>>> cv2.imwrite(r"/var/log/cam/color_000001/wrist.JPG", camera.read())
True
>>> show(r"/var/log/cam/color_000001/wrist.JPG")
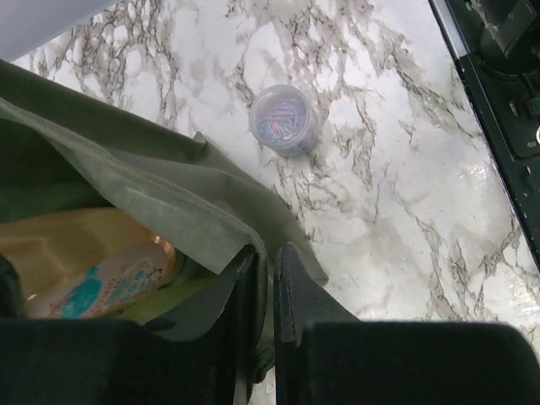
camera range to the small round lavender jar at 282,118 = 35.5 cm
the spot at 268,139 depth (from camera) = 36.1 cm
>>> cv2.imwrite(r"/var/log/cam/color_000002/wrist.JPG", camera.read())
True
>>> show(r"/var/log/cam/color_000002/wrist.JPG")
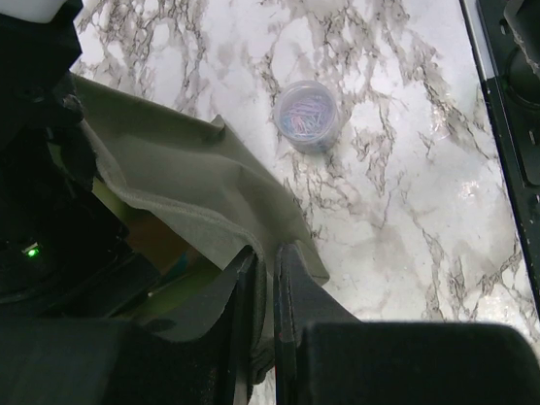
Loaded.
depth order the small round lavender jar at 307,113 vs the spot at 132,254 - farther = the small round lavender jar at 307,113
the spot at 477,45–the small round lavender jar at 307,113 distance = 18.4 cm
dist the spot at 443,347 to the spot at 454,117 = 38.6 cm
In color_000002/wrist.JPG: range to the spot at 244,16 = 44.0 cm
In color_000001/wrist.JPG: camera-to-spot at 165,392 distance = 4.0 cm
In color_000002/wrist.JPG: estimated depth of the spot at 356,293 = 37.5 cm
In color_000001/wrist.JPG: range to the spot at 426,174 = 35.7 cm
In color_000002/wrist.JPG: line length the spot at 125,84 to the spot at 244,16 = 16.8 cm
